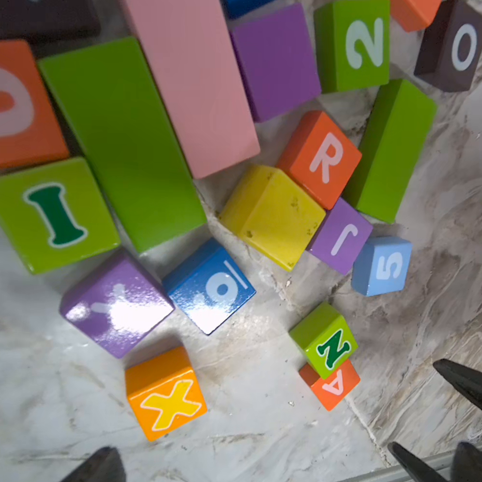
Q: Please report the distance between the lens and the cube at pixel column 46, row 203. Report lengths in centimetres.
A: The camera is 9.9 centimetres from the cube at pixel column 46, row 203.
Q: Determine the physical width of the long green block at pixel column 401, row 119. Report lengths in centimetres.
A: Close to 3.2 centimetres.
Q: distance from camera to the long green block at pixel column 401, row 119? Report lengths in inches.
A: That's 6.2 inches.
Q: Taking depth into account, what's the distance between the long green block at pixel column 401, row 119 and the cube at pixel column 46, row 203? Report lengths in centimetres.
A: Best guess: 15.0 centimetres.
